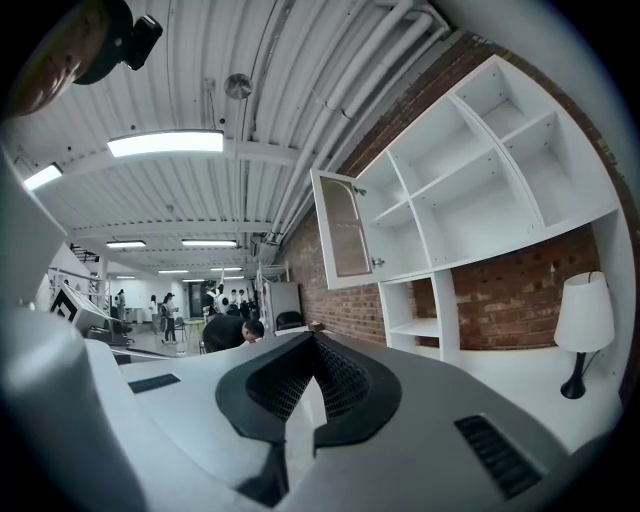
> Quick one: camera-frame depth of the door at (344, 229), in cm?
73.5 centimeters.
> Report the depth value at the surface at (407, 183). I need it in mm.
The camera is 602 millimeters from the surface at (407, 183).
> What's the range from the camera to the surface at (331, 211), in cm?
It's about 73.4 centimeters away.
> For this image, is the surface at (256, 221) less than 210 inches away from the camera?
yep
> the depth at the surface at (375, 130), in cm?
103.5 centimeters from the camera.
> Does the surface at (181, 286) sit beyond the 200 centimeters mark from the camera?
yep
